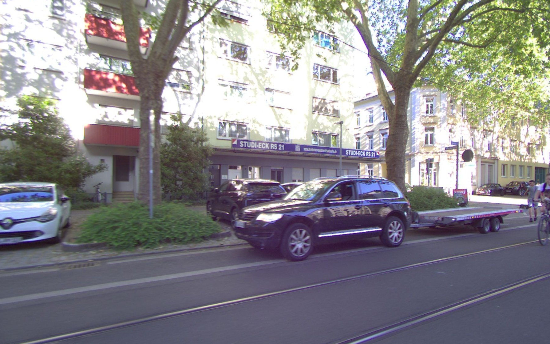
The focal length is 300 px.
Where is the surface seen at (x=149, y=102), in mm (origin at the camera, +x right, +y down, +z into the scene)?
(-3656, -1948, 8961)

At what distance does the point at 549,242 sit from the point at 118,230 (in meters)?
10.7

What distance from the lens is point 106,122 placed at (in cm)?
1811

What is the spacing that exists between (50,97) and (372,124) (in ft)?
117

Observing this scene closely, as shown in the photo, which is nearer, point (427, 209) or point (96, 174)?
point (427, 209)

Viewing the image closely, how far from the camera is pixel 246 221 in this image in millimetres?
6172

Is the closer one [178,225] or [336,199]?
[336,199]

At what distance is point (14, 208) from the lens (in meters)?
6.91

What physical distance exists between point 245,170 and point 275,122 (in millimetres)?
4527

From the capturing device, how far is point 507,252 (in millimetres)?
6373

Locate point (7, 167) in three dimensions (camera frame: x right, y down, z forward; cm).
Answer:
(-1154, -18, 1329)

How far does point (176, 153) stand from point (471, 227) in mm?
14313

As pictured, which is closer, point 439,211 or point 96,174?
point 439,211

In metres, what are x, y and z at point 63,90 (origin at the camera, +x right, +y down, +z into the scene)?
(-11.68, -4.32, 17.04)

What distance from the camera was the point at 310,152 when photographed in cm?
2358

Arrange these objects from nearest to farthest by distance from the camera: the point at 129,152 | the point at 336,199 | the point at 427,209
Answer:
the point at 336,199 < the point at 427,209 < the point at 129,152

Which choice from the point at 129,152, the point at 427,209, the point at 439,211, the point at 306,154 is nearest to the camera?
the point at 439,211

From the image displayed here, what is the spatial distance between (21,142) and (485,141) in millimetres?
47720

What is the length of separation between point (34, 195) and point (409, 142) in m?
35.6

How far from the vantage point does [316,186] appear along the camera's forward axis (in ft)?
27.4

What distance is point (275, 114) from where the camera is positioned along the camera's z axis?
23.8 meters

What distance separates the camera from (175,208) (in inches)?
367

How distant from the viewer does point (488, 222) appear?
990 centimetres
